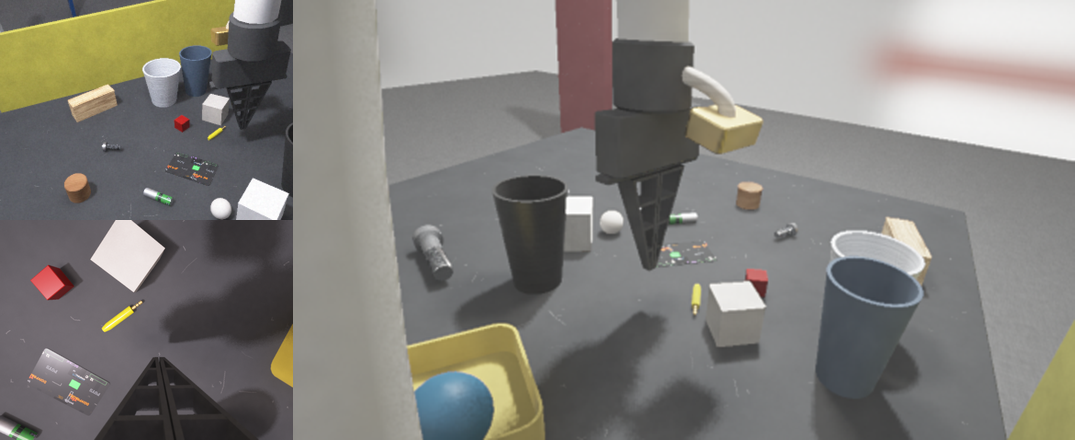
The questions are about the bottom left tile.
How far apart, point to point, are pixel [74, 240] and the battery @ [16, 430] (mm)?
About 230 mm, straight-line.

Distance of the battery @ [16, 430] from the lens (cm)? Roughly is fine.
About 21 cm.

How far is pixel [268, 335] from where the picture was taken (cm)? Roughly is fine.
20 cm from the camera.

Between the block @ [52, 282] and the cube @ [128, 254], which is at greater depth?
The block is more distant.

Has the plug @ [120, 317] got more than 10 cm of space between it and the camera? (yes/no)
Yes.

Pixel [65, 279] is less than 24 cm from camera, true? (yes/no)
Yes.

